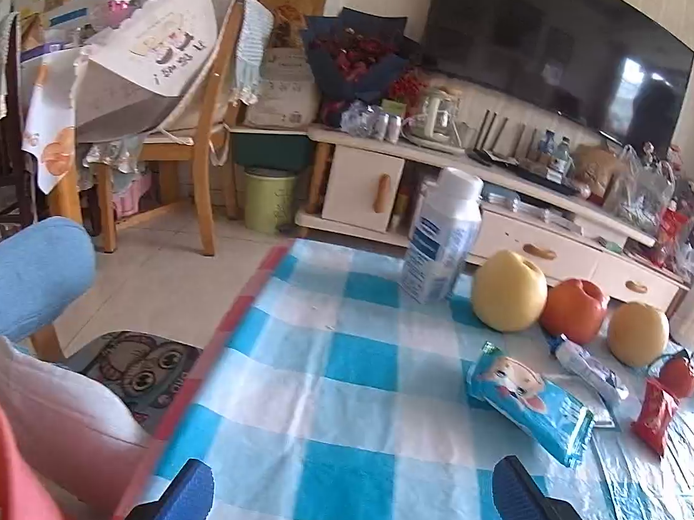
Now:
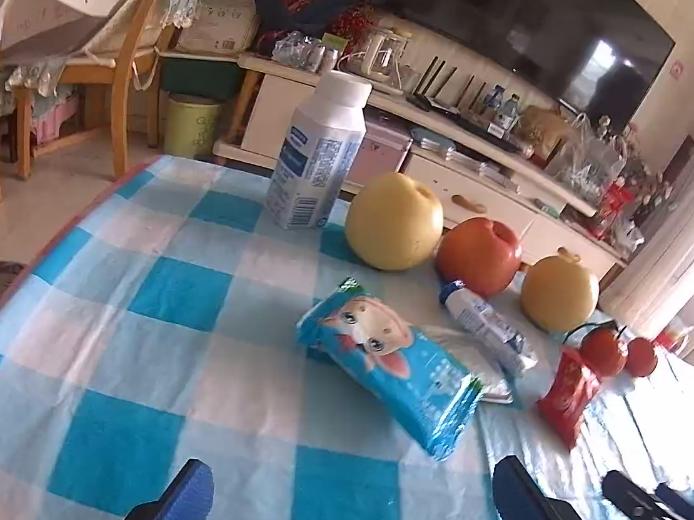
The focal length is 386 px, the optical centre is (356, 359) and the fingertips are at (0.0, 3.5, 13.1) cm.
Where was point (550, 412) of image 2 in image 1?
[642, 431]
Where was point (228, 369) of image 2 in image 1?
[416, 418]
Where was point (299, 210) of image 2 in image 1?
[433, 287]
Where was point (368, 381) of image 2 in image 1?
[520, 418]
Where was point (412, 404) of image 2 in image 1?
[552, 432]
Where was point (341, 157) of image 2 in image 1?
[465, 242]
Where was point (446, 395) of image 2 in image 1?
[572, 424]
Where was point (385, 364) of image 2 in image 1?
[530, 405]
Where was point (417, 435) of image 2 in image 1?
[557, 454]
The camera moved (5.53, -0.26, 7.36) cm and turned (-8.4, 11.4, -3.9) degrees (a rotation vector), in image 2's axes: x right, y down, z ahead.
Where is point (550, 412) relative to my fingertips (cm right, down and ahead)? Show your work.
Same point in image 1: (642, 431)
Lens distortion: too large to triangulate
Depth by eye: about 26.5 cm
Right of the camera: about 14.8 cm
Down from the camera: about 4.0 cm
Offset = (right, down, depth) - fingertips = (14.8, 4.0, 26.5) - (0.0, 3.5, 13.1) = (14.8, 0.5, 13.4) cm
If I closed now, would that point be between the fingertips? no
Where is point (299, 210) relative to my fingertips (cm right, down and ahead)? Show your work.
Same point in image 1: (433, 287)
Lens distortion: too large to triangulate
Depth by eye: about 29.4 cm
Right of the camera: about -4.6 cm
Down from the camera: about -12.1 cm
Offset = (right, down, depth) - fingertips = (-4.6, -12.1, 29.4) - (0.0, 3.5, 13.1) = (-4.6, -15.6, 16.3) cm
If I closed now, would that point be between the fingertips? no
